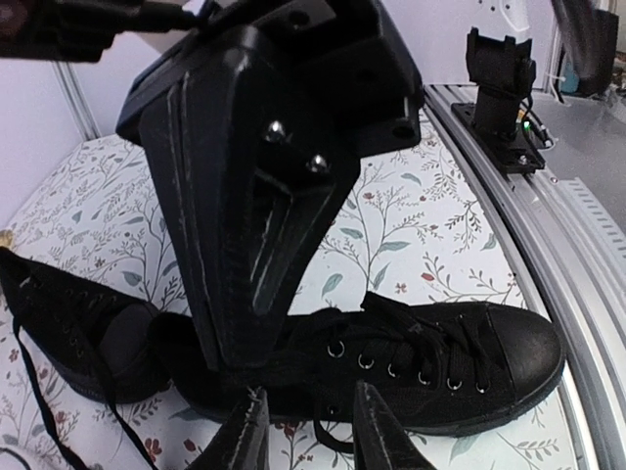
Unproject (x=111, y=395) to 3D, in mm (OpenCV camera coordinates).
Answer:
(-124, 103, 165)

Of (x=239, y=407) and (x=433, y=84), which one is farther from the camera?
(x=433, y=84)

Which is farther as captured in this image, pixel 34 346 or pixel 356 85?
pixel 34 346

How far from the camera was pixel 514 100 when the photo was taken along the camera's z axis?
1.134ft

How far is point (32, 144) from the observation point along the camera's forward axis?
1.558 feet

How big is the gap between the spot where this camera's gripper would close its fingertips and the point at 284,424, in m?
0.12

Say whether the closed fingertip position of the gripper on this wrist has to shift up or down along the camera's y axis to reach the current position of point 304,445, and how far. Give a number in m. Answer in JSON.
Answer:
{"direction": "down", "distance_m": 0.078}

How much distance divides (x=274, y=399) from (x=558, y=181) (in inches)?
15.36

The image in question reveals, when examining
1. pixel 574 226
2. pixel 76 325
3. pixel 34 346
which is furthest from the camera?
pixel 574 226

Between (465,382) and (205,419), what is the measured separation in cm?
16.2

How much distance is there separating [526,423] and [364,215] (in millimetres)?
230

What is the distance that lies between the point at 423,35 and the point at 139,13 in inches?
23.91

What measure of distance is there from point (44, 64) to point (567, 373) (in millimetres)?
914

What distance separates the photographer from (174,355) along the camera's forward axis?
158mm

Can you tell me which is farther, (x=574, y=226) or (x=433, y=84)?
(x=433, y=84)

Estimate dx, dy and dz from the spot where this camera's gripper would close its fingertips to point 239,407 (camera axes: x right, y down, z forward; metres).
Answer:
(-0.019, -0.006, -0.017)

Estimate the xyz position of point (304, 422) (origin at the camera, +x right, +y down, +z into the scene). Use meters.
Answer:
(-0.003, 0.120, 0.185)

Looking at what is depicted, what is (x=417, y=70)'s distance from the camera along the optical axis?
0.337ft

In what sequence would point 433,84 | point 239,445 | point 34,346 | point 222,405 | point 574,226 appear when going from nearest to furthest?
point 239,445, point 222,405, point 34,346, point 574,226, point 433,84

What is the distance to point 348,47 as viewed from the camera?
0.256 ft

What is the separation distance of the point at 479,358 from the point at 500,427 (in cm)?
6.5

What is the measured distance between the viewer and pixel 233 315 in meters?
0.08

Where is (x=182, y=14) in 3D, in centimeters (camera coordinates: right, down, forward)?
(-3.7, -6.2, 7.7)

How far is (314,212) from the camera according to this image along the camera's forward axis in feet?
0.35

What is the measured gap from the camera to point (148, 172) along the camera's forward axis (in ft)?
1.45

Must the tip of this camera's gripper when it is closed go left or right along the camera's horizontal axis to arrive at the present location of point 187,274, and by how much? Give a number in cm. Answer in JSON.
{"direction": "left", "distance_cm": 3.3}

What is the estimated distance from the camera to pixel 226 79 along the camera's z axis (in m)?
0.07
